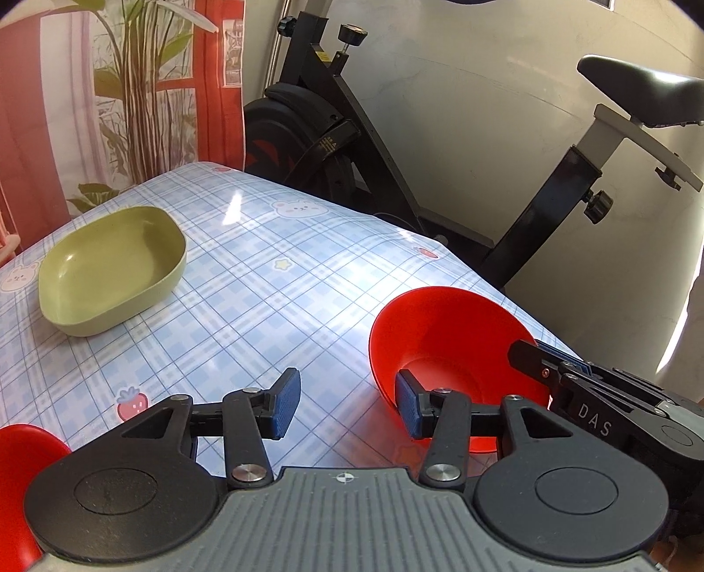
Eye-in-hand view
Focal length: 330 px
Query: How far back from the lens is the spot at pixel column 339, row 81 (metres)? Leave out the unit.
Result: 0.561
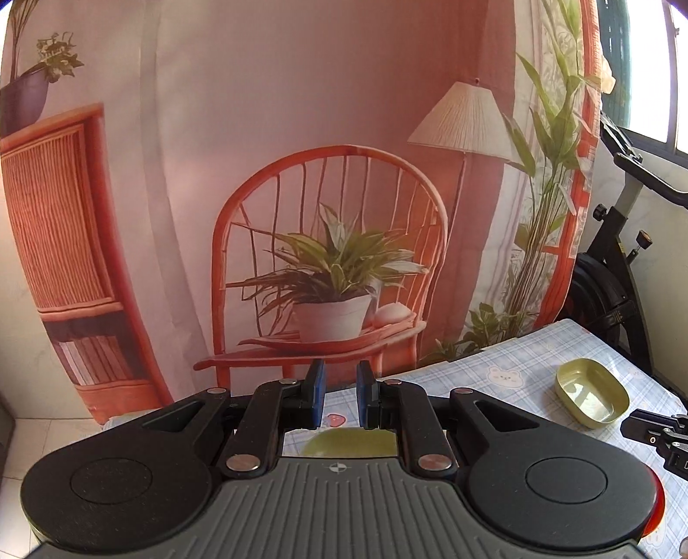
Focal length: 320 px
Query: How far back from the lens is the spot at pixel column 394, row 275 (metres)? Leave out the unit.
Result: 0.580
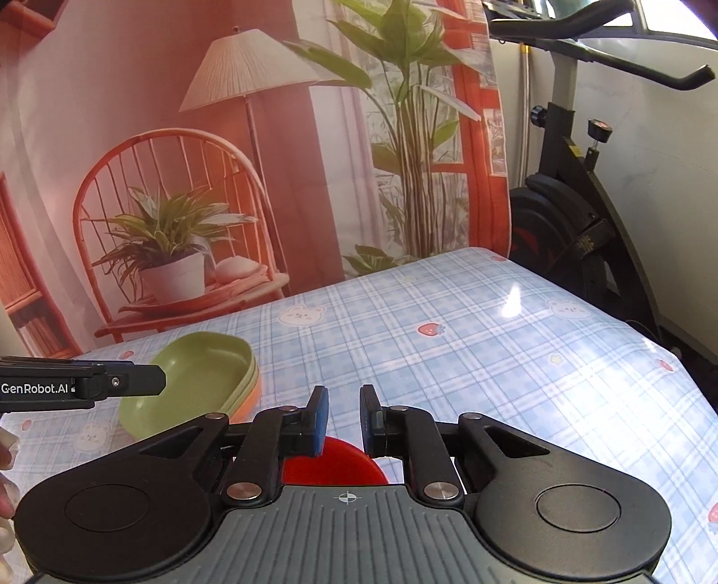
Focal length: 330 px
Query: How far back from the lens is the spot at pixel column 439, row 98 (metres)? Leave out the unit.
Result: 0.533
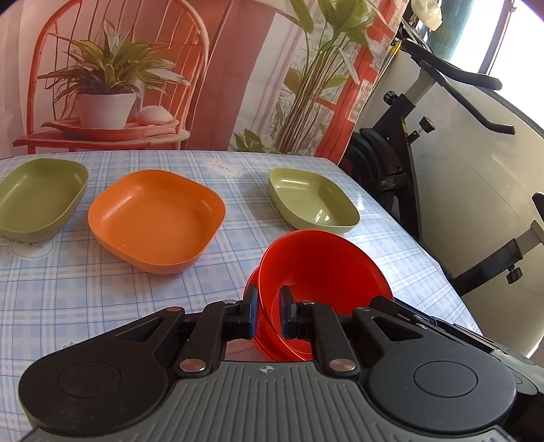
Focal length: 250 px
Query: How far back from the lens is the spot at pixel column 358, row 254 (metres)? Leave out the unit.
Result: 0.207
